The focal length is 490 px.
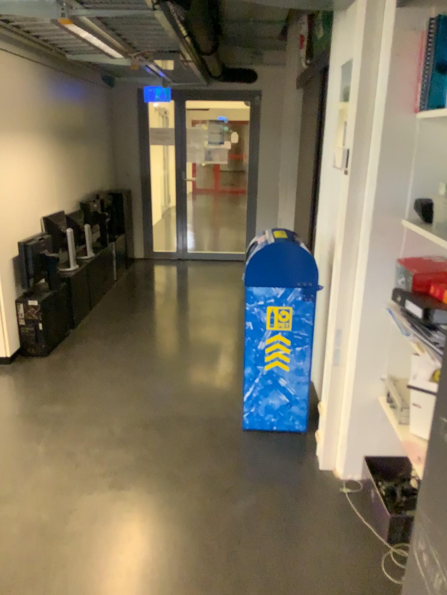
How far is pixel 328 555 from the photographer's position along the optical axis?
1.91m

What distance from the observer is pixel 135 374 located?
334 cm

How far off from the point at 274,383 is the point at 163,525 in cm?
92

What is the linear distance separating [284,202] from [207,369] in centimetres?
226

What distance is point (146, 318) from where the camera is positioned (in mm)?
4352

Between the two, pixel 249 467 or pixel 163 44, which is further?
pixel 163 44

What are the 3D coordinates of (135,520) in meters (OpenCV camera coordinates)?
(-0.37, 0.98, 2.07)

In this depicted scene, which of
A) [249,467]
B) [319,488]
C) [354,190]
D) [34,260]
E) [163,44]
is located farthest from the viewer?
[34,260]

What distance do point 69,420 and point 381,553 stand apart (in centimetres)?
175

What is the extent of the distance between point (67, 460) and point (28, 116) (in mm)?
2438

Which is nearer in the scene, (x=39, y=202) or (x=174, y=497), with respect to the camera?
(x=174, y=497)

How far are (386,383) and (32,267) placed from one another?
2640 millimetres

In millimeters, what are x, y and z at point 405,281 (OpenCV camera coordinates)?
(699, -37, 1867)

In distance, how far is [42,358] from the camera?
11.7ft

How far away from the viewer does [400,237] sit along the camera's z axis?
1970mm

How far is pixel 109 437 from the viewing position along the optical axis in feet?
8.64

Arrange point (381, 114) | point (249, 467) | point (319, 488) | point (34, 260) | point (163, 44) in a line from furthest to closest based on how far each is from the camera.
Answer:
1. point (34, 260)
2. point (163, 44)
3. point (249, 467)
4. point (319, 488)
5. point (381, 114)

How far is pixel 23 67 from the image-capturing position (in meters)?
3.39

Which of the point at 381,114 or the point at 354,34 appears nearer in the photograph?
the point at 381,114

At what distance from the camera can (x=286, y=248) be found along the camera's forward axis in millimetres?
2416

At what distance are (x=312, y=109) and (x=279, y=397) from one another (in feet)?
8.31

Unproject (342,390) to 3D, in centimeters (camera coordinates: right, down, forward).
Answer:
(55, 46, 225)

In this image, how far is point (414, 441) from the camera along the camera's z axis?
1840 mm
